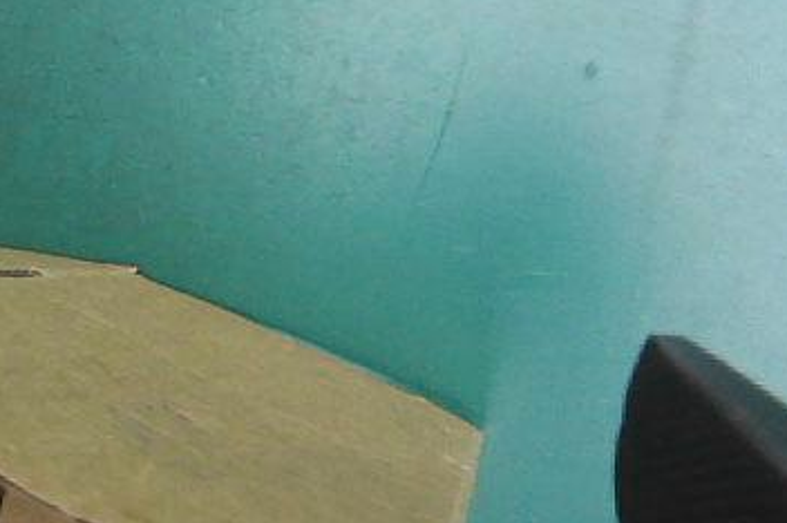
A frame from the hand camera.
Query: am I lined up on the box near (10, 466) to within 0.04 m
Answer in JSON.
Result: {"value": true}
